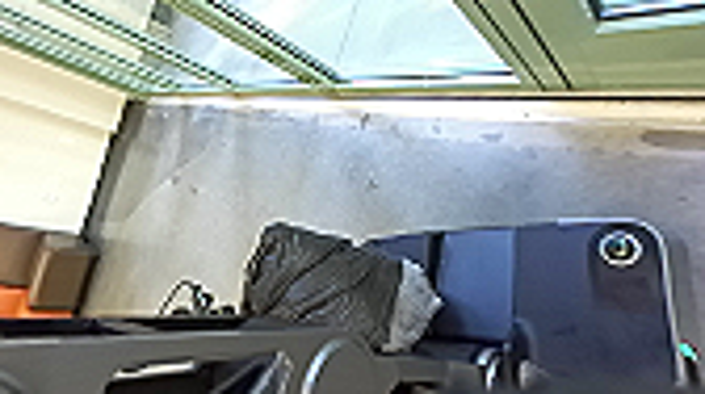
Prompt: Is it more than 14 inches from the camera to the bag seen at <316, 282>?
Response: Yes.

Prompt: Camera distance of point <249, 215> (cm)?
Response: ~190.4 centimetres.

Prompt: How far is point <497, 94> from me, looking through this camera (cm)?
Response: ~107.0 centimetres.

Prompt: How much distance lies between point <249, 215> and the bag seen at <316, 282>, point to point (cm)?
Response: ~130.2 centimetres.

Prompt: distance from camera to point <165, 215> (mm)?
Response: ~2691 millimetres.

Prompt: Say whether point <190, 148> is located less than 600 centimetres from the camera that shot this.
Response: Yes.

